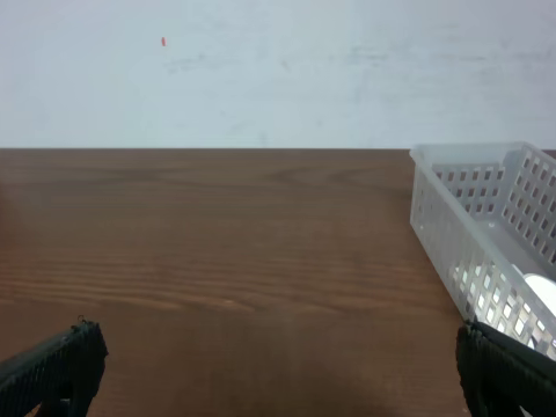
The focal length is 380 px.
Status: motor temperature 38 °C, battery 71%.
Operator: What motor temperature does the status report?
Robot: 38 °C
Operator: I need to know: is the spot at pixel (429,175) nearer the camera than the pale wall @ (273,70) is? Return a boolean.
Robot: true
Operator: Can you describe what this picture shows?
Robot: Two black gripper fingers reach in at the lower corners over a brown wood-grain surface, with a whitish perforated plastic basket on the right holding something white, and a pale wall behind.
Operator: What's the depth of the spot at pixel (551,138) in this frame?
Robot: 59.4 centimetres
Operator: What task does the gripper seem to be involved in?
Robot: It may be about to put something into the basket or take something out, but it isn't holding anything yet, so the exact task is unclear.
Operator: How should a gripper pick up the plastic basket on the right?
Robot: Grip it gently by its rim and keep it level so nothing inside spills out.
Operator: What's the distance to the spot at pixel (514,74) from the camera position?
Robot: 54.5 centimetres
